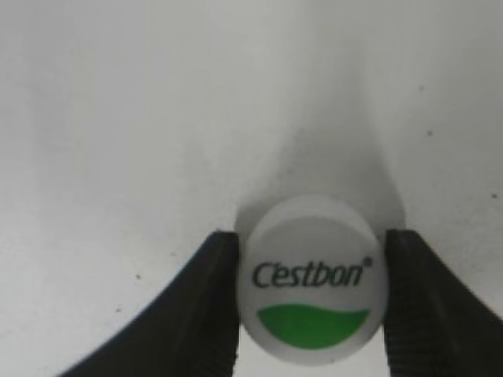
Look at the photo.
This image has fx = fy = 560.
If someone assumed the green leaf logo was exactly as large as the white cap at pixel x=312, y=275, would they underestimate or overestimate the size of the green leaf logo?
A. underestimate
B. overestimate
Answer: B
Would placing the green leaf logo require less free space than placing the white cap at pixel x=312, y=275?
A. yes
B. no
Answer: A
